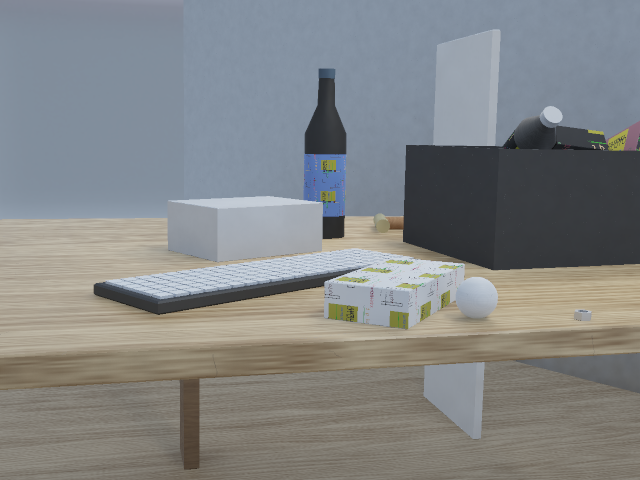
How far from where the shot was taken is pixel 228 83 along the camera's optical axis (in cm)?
552.7

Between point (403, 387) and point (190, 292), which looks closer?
point (190, 292)

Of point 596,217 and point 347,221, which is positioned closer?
point 596,217

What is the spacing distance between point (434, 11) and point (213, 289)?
3.63 m

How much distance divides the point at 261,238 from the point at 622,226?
0.54 meters

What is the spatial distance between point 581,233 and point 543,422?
2175 mm

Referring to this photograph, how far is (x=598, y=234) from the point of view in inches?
45.14

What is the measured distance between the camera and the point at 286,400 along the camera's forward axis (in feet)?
10.88

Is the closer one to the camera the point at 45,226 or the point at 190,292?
the point at 190,292

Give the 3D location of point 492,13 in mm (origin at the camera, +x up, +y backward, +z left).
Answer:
(1134, -3903, -863)

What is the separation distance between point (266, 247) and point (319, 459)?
1724mm

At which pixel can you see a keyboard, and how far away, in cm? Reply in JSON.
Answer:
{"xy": [235, 281], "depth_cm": 88.8}

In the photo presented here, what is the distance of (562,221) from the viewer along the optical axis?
44.21 inches

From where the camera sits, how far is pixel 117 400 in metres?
3.28

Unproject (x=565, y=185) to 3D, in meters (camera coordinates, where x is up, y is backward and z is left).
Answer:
(0.078, -1.116, -0.352)

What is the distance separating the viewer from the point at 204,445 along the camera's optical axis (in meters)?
2.82

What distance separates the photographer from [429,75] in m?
4.22

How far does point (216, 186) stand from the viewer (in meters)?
5.73

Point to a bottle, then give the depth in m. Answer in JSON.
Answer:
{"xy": [326, 158], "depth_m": 1.376}
